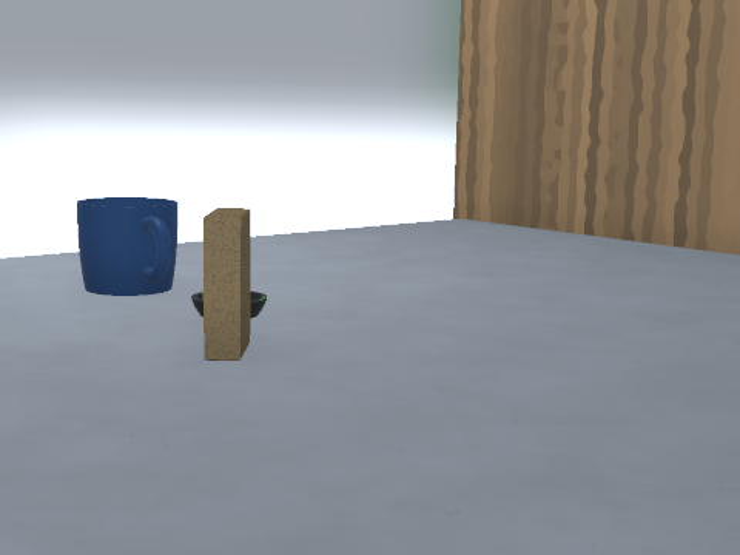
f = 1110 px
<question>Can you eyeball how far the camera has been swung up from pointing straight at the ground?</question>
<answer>About 81°</answer>
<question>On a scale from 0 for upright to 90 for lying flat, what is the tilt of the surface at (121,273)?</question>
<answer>About 7°</answer>
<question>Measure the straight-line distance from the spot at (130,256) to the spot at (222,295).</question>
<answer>About 0.211 metres</answer>
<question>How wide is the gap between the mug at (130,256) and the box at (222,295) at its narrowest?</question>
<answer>About 0.129 metres</answer>
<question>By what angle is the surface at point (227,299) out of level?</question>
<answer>About 90°</answer>
